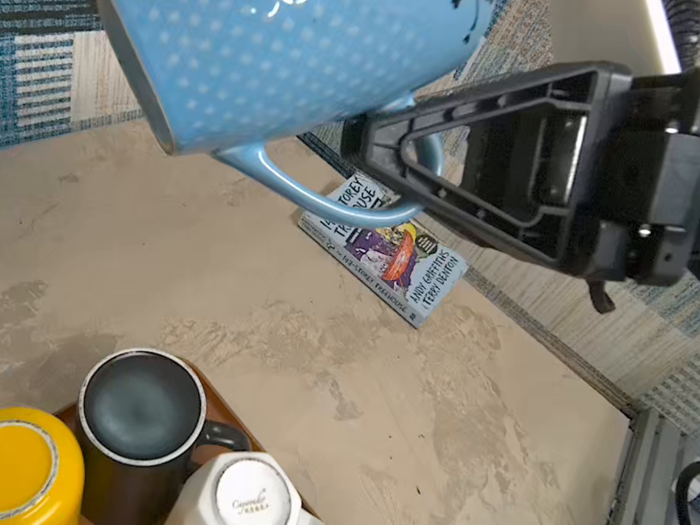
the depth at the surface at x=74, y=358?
Around 0.413 m
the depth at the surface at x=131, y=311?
Around 0.470 m
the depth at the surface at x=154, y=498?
Around 0.321 m
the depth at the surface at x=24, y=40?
Around 0.521 m
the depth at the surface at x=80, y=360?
Around 0.415 m
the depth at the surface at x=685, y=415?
Around 0.714 m
